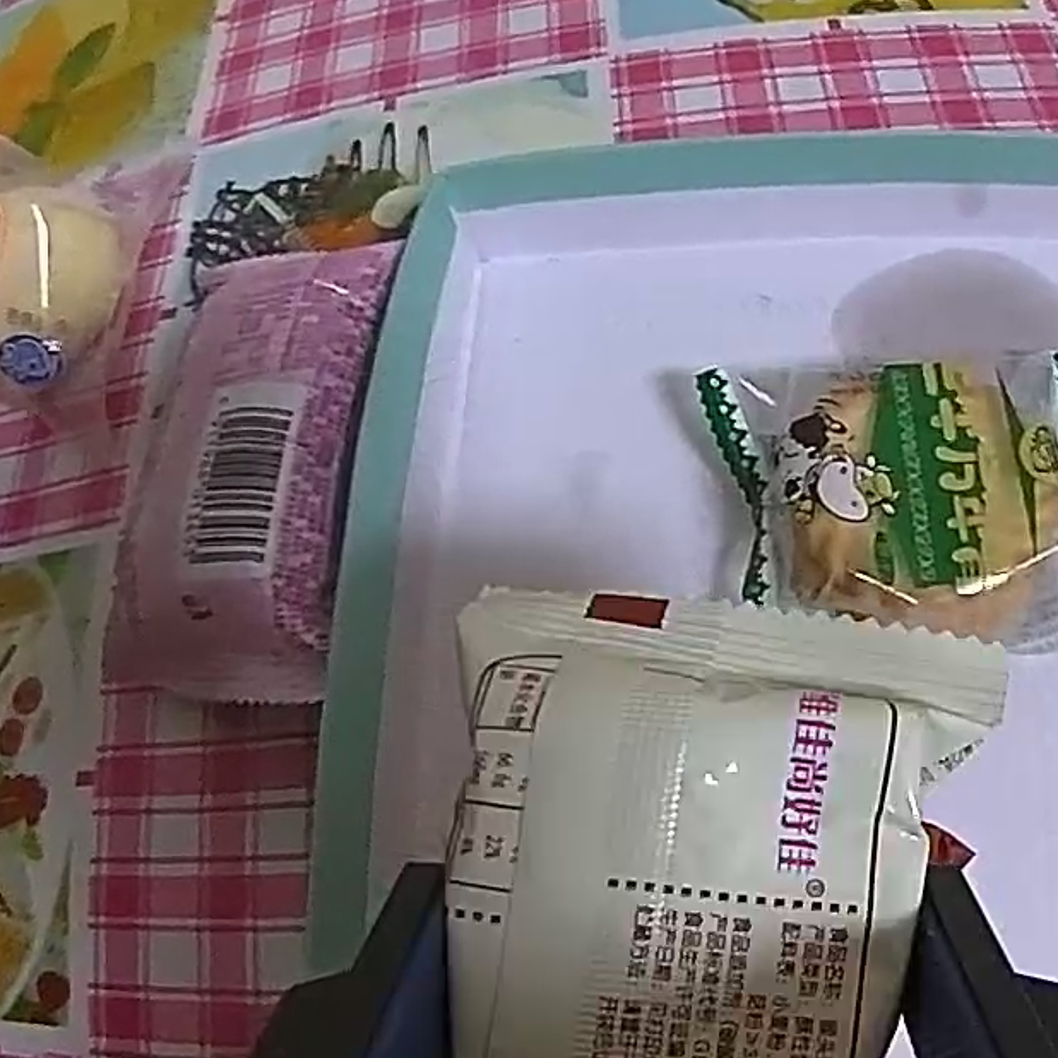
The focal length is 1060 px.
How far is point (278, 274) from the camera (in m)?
0.199
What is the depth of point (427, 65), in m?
0.264
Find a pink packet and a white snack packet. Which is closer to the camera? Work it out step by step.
Pink packet: at (226, 552), depth ≈ 17.7 cm
White snack packet: at (683, 829), depth ≈ 10.8 cm
Comparison: 10.8 < 17.7
Closer: white snack packet
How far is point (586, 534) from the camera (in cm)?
20.6
